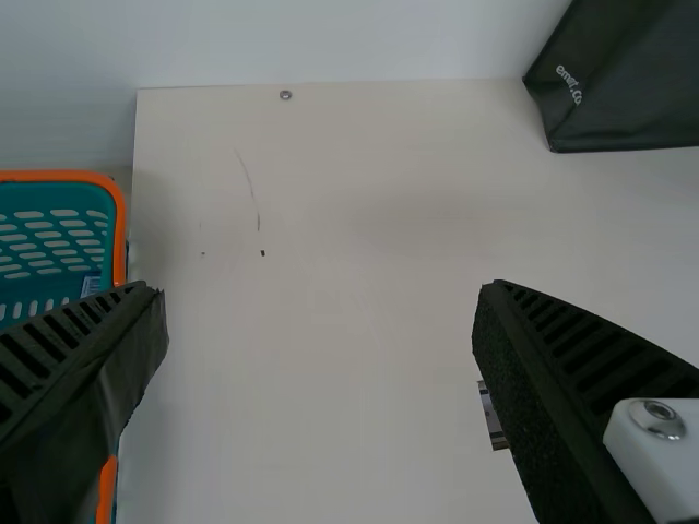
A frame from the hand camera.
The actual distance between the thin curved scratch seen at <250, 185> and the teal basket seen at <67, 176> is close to 16.8 cm.
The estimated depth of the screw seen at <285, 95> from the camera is 51.3 cm.
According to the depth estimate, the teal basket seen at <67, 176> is 38.7 cm from the camera.
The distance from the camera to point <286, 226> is 44.3 cm.
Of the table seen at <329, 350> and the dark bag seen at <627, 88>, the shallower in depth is the table.
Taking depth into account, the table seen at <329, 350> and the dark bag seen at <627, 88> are 42.5 cm apart.
